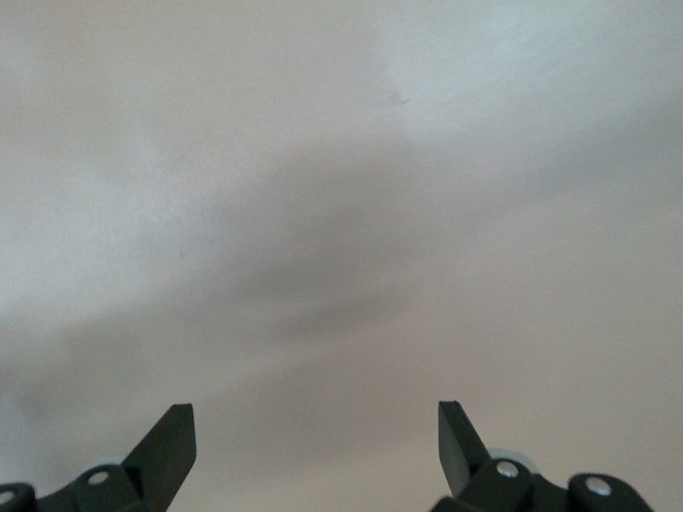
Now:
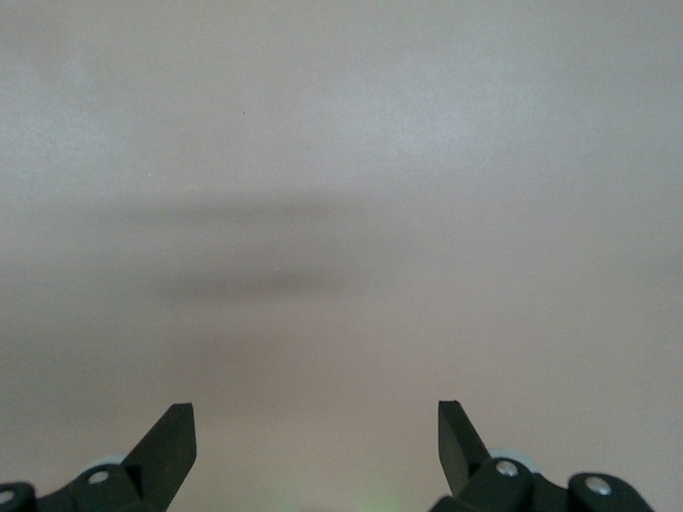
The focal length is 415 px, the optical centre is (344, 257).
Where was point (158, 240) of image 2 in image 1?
[336, 353]
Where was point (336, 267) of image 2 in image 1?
[639, 302]
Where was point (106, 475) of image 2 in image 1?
on the gripper
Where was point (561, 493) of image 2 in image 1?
on the gripper
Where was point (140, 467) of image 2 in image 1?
on the gripper
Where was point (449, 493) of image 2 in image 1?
on the gripper
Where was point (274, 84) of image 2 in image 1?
[443, 40]
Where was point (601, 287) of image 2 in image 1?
out of view
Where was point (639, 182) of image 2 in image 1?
out of view
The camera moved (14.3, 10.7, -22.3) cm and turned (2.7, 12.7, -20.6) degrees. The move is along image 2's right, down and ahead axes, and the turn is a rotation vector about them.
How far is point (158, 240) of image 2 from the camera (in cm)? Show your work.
Match in image 1: (336, 353)
Lens distortion: small
With the camera's turn undone = (336, 353) rotated by (-2.7, -12.7, 20.6) degrees = (204, 351)
Disparity in y = 351 − 240 = 111 px
Pixels from centre = 351 − 257 = 94 px
Depth = (focal length × move down − pixels from centre × move ahead) / disparity = (415 × 10.7 − 94 × (-22.3)) / 111 = (4440.5 − (-2096.2)) / 111 = 6536.7 / 111 = 58.9 cm
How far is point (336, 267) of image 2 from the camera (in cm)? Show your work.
Match in image 1: (639, 302)
Lens distortion: small
With the camera's turn undone = (639, 302) rotated by (-2.7, -12.7, 20.6) degrees = (489, 391)
Disparity in x = 489 − 336 = 153 px
Pixels from centre = 489 − 344 = 145 px
Depth = (focal length × move right − pixels from centre × move ahead) / disparity = (415 × 14.3 − 145 × (-22.3)) / 153 = (5934.5 − (-3233.5)) / 153 = 9168 / 153 = 59.9 cm
